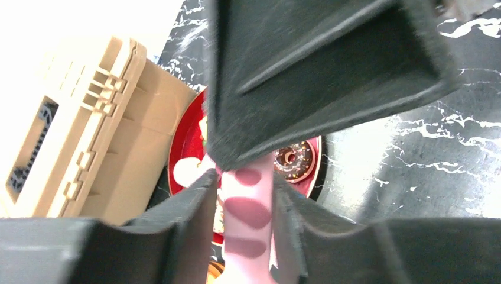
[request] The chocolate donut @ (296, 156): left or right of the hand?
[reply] Should be right.
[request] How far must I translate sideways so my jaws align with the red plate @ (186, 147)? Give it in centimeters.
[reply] 11.7 centimeters to the left or so.
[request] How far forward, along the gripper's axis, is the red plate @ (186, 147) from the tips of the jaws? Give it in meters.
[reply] 0.245 meters from the fingertips.
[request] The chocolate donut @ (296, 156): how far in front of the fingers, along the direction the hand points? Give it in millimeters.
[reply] 135 millimeters.
